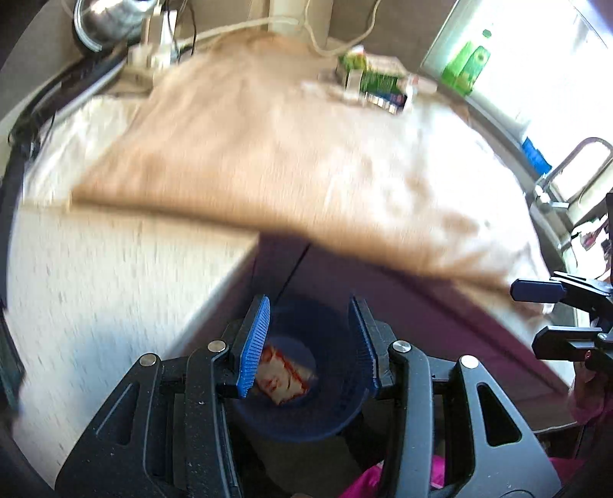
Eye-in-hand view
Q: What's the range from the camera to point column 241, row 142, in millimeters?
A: Roughly 183 millimeters.
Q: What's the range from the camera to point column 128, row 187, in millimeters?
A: Roughly 130 millimeters.
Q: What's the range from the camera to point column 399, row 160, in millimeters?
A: Roughly 238 millimeters.
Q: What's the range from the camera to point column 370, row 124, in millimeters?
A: Roughly 270 millimeters.
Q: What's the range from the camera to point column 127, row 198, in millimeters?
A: Roughly 129 millimeters.
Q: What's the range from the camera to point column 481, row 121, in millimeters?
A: Roughly 472 millimeters.
